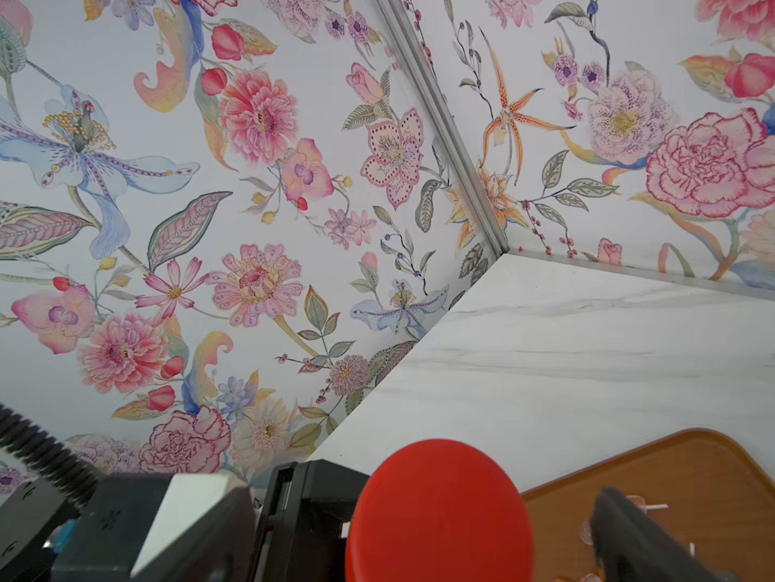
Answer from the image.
Input: How far are you from the lid near 439,536? Measure from the fingertips. In meters, please. No need to be exact.
Output: From the end effector fingertips to the lid near 439,536 it is 0.03 m.
